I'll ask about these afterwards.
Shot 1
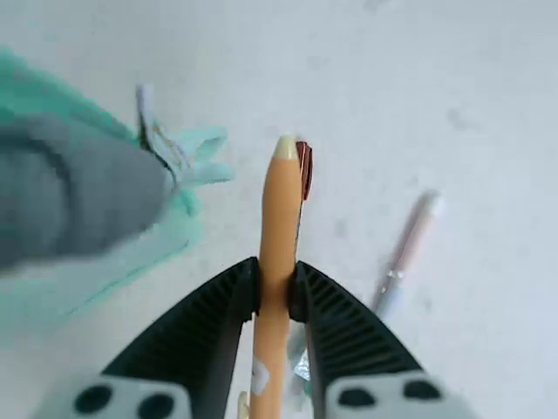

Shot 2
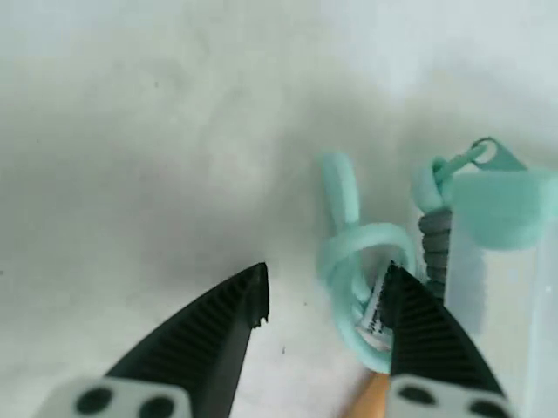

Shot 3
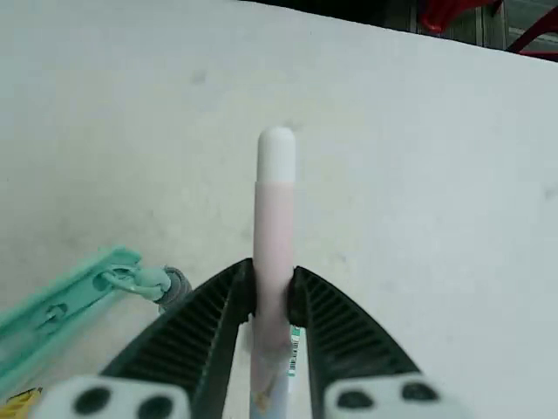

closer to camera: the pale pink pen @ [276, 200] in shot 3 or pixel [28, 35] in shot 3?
The pale pink pen @ [276, 200] in shot 3 is closer.

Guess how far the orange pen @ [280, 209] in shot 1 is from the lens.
I'd estimate 0.124 metres.

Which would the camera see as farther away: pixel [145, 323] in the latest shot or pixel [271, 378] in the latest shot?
Pixel [145, 323] in the latest shot.

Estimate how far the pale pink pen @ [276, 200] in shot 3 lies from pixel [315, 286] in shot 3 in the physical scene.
My estimate is 0.030 metres.

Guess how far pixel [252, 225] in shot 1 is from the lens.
I'd estimate 0.271 metres.

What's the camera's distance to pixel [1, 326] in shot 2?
It's about 0.125 metres away.

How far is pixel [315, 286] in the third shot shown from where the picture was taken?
0.122 metres.

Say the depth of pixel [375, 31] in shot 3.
0.405 metres.

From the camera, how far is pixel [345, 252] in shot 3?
The camera is 0.343 metres from pixel [345, 252] in shot 3.

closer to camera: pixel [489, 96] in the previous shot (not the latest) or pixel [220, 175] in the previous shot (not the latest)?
pixel [220, 175] in the previous shot (not the latest)

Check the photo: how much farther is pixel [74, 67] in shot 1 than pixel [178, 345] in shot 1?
Approximately 0.167 metres.

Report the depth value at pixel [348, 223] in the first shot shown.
0.279 metres from the camera.

